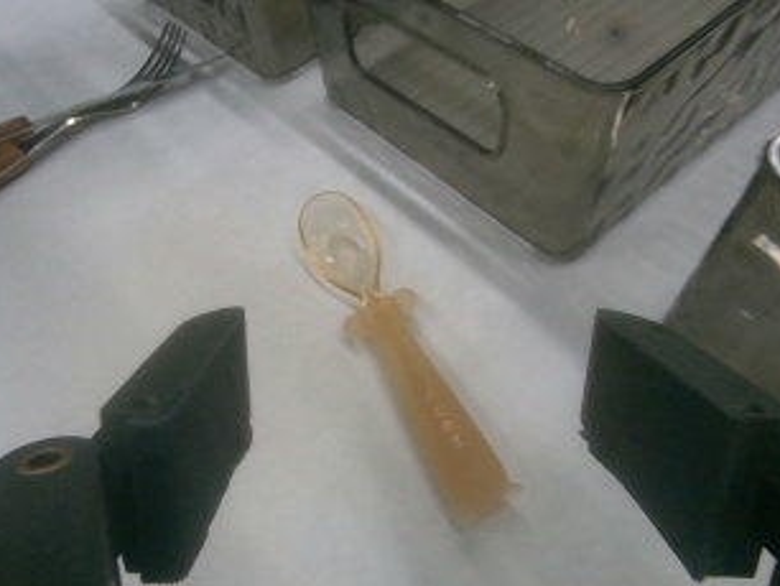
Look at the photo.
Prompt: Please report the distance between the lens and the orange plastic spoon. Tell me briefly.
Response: The orange plastic spoon sits 8.8 in from the camera.

